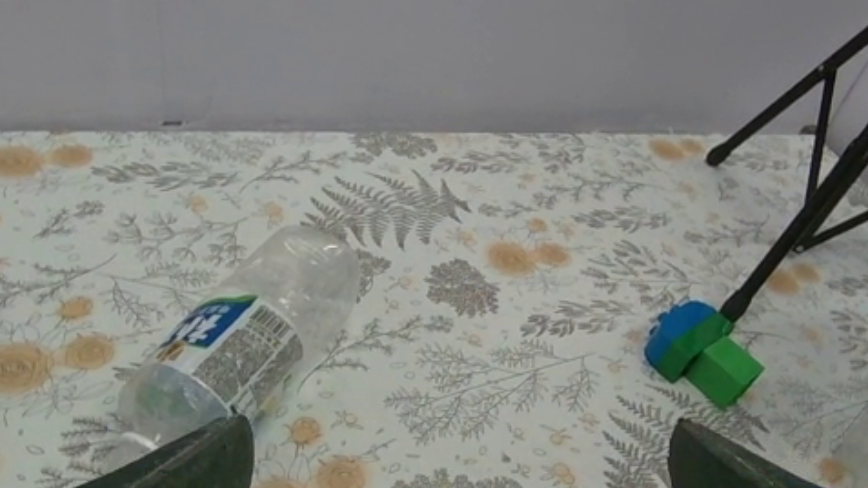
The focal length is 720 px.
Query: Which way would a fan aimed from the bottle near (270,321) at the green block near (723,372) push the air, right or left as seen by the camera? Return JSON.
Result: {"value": "right"}
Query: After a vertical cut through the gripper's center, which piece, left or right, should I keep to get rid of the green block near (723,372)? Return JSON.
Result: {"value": "left"}
